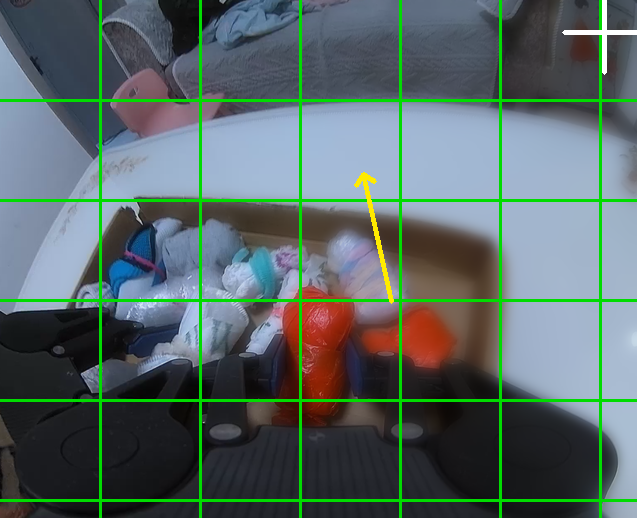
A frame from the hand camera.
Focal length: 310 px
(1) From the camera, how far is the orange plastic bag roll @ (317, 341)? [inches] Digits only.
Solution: 4.7
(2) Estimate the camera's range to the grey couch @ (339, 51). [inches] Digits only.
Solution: 27.7
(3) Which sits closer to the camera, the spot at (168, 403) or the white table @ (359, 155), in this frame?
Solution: spot at (168, 403)
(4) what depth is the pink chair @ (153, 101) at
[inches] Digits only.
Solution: 30.6
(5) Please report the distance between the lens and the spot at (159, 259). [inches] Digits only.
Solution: 8.4
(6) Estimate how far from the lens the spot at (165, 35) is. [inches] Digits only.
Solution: 28.9
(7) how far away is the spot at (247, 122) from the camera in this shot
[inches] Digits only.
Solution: 13.0
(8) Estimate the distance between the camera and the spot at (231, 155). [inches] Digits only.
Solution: 11.9
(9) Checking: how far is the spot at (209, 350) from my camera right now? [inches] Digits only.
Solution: 5.9
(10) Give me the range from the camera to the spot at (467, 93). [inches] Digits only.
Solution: 27.6
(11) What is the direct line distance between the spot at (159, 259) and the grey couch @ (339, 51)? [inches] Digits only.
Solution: 30.4
